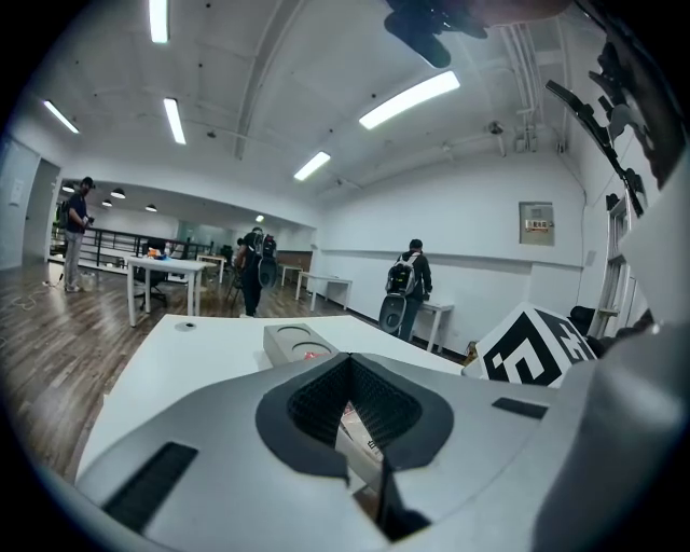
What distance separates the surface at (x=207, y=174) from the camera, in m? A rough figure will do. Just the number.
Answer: 2.7
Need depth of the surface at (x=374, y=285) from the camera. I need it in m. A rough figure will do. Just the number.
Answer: 3.2
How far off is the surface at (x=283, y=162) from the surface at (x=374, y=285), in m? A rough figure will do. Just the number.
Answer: 3.6
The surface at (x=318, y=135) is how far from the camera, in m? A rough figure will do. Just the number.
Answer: 2.4
